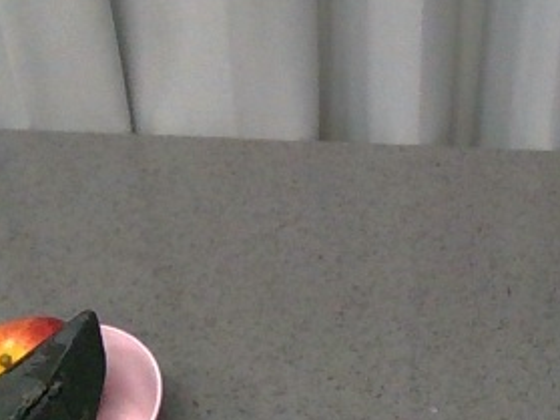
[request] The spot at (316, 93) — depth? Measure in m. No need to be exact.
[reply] 0.72
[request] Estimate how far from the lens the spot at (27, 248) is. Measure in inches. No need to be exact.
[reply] 24
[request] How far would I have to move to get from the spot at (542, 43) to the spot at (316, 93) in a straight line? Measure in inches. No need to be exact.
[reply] 8
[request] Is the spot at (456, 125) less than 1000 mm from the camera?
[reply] yes
